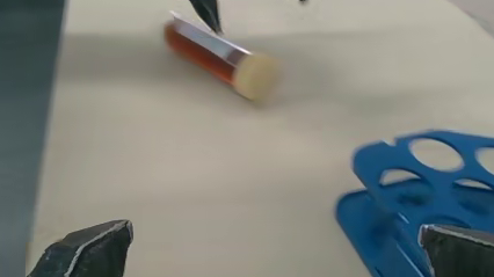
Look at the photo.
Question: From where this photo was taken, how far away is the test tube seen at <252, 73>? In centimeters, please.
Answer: Around 32.4 centimeters.

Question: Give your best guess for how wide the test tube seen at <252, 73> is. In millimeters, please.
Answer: Around 27 millimeters.

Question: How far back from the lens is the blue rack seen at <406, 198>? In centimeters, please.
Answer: Around 23.0 centimeters.

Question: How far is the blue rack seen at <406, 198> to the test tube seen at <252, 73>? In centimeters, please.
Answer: Around 14.8 centimeters.

